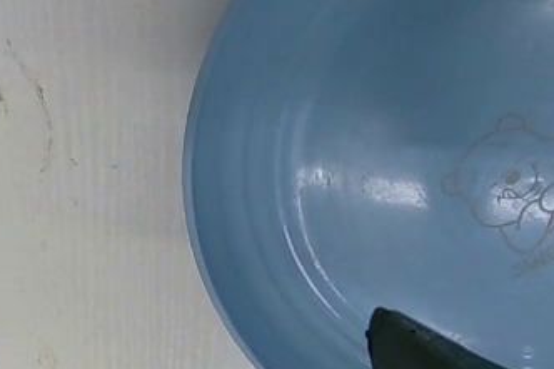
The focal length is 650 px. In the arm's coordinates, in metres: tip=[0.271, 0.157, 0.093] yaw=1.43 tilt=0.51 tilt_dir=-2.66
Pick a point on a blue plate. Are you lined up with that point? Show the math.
Blue plate: pixel (523, 139)
Going straight down, the gripper lands at: (251, 209)
Error right in the image ≈ 0.075 m
Error up in the image ≈ 0.027 m
Image right, in the arm's axes = (cos(yaw), sin(yaw)) = (cos(1.43), sin(1.43)) = (0.140, 0.990)
Image up, in the arm's axes = (-sin(yaw), cos(yaw)) = (-0.990, 0.140)
Move = error right × image right + error up × image up = 0.075 × (0.140, 0.990) + 0.027 × (-0.990, 0.140) = (-0.016, 0.078) m
New position = tip + move = (0.271, 0.157) + (-0.016, 0.078) = (0.255, 0.235) m
Length of the move = √((-0.016)² + 0.078²) = 0.080 m
Lined up (within 0.02 m)? 0.080 ≥ 0.02, so no
